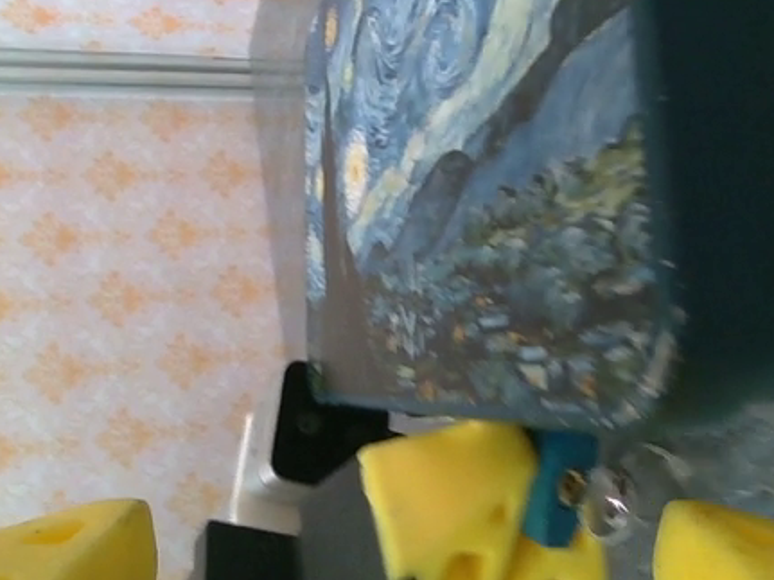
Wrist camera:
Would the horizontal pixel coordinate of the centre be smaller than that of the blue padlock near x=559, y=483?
yes
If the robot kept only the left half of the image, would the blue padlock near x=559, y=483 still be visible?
no
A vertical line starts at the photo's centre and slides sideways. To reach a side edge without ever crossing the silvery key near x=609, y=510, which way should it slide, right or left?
left
